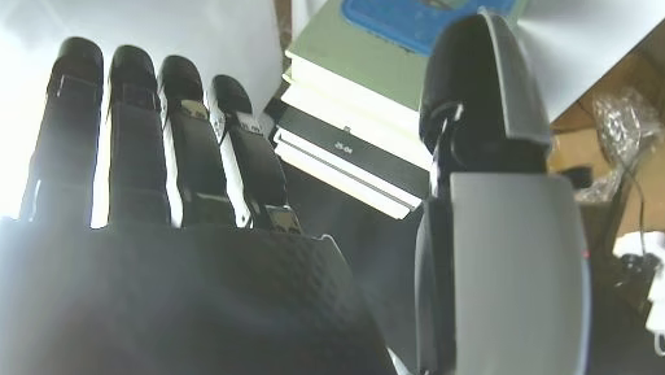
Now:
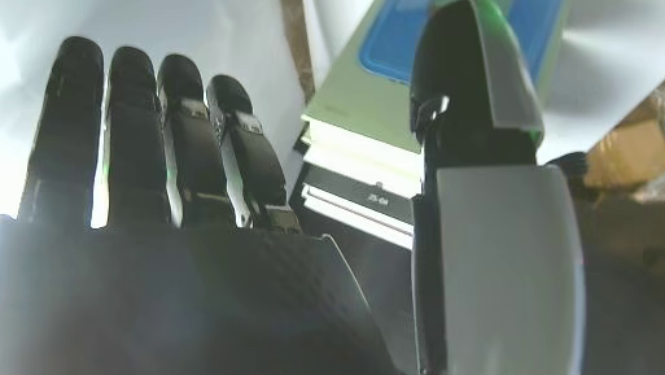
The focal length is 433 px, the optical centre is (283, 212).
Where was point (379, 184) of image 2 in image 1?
[347, 129]
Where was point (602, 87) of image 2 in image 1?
[547, 79]
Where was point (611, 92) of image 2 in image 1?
[554, 85]
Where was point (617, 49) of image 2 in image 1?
[565, 43]
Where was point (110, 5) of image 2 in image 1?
out of view
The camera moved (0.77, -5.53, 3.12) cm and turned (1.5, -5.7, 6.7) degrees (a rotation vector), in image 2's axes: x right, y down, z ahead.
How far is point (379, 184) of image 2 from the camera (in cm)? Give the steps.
Match in image 1: (347, 129)
Lens distortion: small
With the camera's turn undone = (347, 129) rotated by (-1.5, 5.7, -6.7) degrees = (382, 130)
Parallax in y = 130 − 184 = -54 px
Pixels from centre = 130 − 212 = -82 px
Depth = (focal length × move down − pixels from centre × move ahead) / parallax = (433 × (-5.53) − (-82) × 3.12) / (-54) = (-2394.49 − (-255.84)) / (-54) = -2138.65 / (-54) = 39.6 cm
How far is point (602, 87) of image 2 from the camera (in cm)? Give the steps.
Match in image 1: (547, 79)
Lens distortion: too large to triangulate
Depth by eye ≈ 46.7 cm
